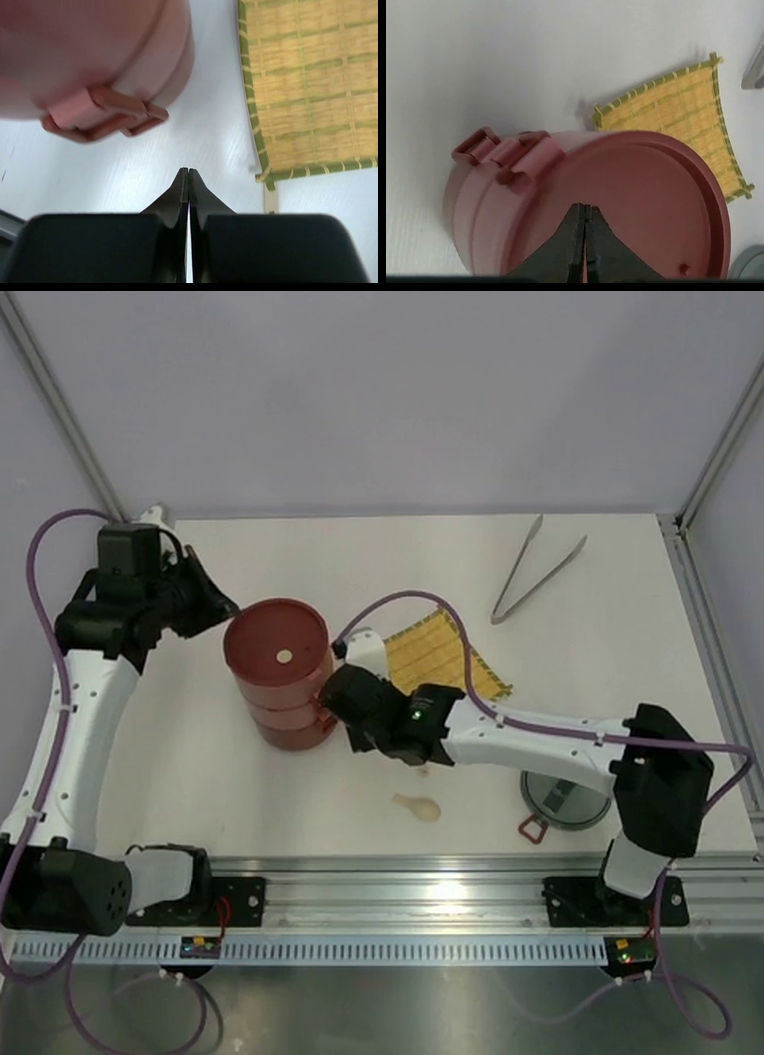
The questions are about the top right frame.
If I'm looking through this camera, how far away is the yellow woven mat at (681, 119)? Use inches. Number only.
19.6

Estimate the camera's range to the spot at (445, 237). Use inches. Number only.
14.6

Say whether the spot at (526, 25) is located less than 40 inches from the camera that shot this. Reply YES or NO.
YES.

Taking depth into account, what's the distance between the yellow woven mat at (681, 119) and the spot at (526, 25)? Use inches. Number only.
9.3

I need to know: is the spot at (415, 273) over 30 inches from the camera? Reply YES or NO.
NO.

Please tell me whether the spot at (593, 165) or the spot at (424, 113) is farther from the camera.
spot at (424, 113)

